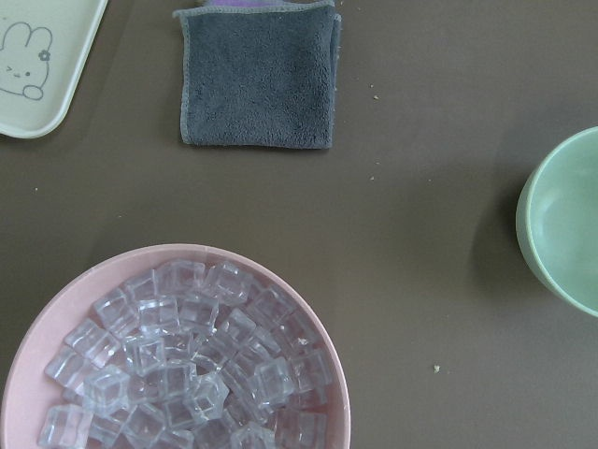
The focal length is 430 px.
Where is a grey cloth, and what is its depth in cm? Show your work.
Location: (260, 65)
Edge pixels: (184, 81), (335, 73)
Size in pixels = √((335 - 184)² + (81 - 73)²) = 151 px
Physical size ≈ 12.4 cm
Distance = focal length × physical size / size in pixels = 430 × 12.4 / 151 = 35.3 cm
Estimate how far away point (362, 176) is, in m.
0.35
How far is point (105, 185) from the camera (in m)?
0.36
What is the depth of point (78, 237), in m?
0.35
